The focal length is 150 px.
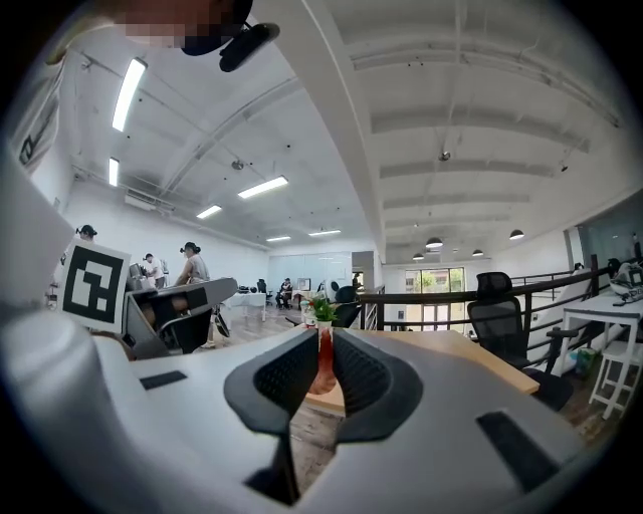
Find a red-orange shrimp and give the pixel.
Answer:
[324,369]

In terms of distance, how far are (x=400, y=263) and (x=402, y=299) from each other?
20.297 feet

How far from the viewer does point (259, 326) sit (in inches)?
134.74

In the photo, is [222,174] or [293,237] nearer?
[222,174]

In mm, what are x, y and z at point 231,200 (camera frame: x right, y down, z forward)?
(-3192, -1894, 4569)

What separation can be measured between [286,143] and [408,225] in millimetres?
5061

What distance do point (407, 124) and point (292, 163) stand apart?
2.465 m

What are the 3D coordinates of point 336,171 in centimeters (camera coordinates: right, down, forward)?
(27.2, -205.3, 341.6)

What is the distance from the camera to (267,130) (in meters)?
2.226

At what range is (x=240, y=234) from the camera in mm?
5934

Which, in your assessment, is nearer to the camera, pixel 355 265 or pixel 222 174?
pixel 222 174

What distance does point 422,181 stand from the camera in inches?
133.75

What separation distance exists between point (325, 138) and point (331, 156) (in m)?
0.494

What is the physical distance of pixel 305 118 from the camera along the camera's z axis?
2067 mm

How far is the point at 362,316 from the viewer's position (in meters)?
1.276

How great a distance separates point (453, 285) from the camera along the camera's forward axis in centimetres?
581.3

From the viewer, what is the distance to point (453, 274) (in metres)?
5.871

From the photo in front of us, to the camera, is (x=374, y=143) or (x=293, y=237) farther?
(x=293, y=237)
